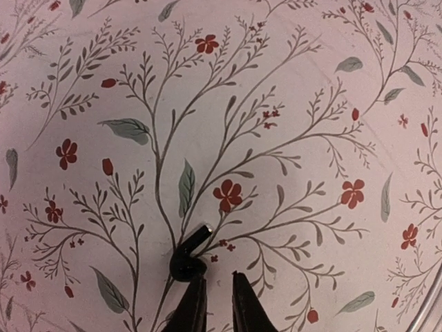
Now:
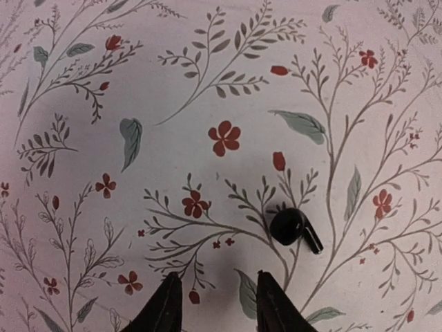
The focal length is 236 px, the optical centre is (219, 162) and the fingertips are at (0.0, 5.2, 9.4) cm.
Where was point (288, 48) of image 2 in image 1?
[119, 59]
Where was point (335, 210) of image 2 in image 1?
[167, 207]
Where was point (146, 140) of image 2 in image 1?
[20, 164]
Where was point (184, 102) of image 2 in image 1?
[41, 129]
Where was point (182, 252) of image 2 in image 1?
[52, 252]
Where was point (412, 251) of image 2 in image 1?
[289, 245]
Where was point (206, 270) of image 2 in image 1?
[70, 267]
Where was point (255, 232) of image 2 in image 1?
[97, 232]
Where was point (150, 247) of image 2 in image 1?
[33, 250]
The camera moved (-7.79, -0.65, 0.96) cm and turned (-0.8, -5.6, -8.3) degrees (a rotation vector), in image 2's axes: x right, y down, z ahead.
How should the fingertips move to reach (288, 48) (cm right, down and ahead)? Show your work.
Same point in image 1: (119, 59)
Lens distortion: too large to triangulate
Depth by eye ≈ 11.9 cm
Right of the camera ≈ 3.9 cm
Down from the camera ≈ -6.5 cm
From the fingertips = (right, down, depth) - fingertips = (3.9, -6.5, 11.9) - (0.0, 5.2, 9.4) = (3.9, -11.7, 2.5) cm
Between the fingers? no
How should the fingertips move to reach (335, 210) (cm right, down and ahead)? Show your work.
Same point in image 1: (167, 207)
Lens distortion: too large to triangulate
Depth by eye ≈ 11.0 cm
Right of the camera ≈ 6.0 cm
Down from the camera ≈ 2.4 cm
From the fingertips = (right, down, depth) - fingertips = (6.0, 2.4, 11.0) - (0.0, 5.2, 9.4) = (6.0, -2.8, 1.6) cm
Between the fingers? no
